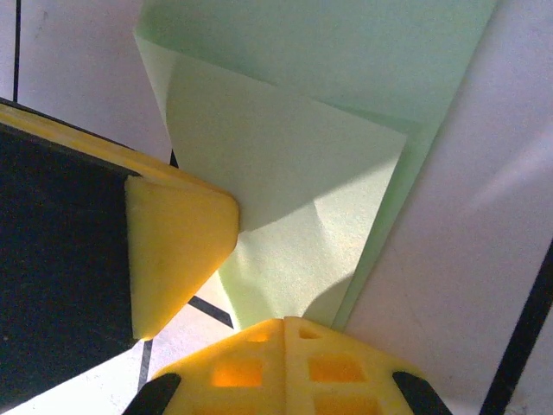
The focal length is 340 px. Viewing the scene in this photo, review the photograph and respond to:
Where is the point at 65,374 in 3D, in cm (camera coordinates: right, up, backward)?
(-3.9, -3.1, -6.3)

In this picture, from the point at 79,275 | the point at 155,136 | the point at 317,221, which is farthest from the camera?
the point at 155,136

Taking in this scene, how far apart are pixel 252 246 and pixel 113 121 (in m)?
0.070

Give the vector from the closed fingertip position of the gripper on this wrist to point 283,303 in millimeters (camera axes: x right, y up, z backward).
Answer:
(0, 9, -1)

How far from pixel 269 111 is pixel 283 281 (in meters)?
0.046

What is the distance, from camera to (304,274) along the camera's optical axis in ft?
0.295

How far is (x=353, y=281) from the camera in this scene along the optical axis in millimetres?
84

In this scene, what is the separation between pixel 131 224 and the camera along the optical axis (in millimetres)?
63

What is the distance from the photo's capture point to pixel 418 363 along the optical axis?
0.078 meters

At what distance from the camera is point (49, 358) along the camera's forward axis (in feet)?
0.200

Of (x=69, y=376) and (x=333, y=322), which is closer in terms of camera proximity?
(x=69, y=376)

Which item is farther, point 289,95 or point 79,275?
point 289,95

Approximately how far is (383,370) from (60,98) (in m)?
0.147

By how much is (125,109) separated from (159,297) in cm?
7.6

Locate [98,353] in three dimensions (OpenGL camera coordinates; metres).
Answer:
(-0.034, -0.027, -0.065)

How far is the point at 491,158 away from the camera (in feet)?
0.222

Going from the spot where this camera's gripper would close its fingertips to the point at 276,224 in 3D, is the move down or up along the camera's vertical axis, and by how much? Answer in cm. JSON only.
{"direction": "up", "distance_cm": 3.1}

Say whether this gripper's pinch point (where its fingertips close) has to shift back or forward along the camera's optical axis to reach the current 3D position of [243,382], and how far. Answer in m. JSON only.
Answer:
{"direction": "back", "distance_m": 0.020}

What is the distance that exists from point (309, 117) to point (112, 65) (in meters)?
0.078

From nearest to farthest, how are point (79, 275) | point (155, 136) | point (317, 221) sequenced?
point (79, 275)
point (317, 221)
point (155, 136)

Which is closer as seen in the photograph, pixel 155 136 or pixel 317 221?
pixel 317 221

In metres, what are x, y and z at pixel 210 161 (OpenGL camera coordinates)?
(-0.019, 0.015, -0.101)

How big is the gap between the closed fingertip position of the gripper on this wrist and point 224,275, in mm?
25

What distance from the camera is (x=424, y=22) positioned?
71 mm

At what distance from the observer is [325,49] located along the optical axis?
3.21 inches

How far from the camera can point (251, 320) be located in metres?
0.100

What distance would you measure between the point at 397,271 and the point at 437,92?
0.040m
